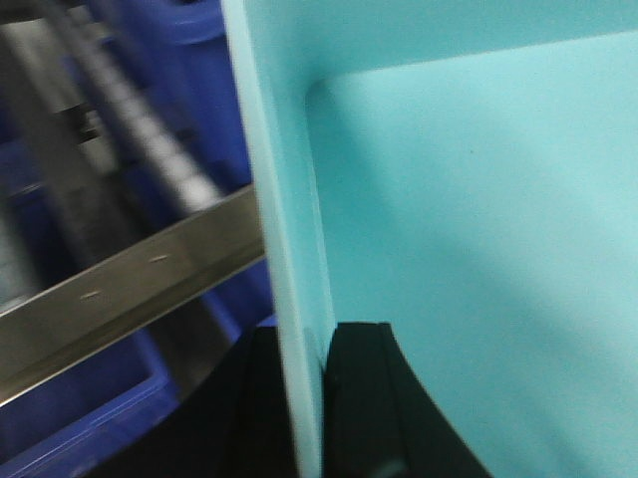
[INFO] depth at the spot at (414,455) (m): 0.065
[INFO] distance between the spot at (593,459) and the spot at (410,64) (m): 0.142
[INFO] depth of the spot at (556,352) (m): 0.160
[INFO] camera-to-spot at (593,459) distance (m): 0.150
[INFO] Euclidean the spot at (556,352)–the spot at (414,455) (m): 0.116
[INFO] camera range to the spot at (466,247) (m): 0.169
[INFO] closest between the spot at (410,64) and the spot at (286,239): spot at (286,239)
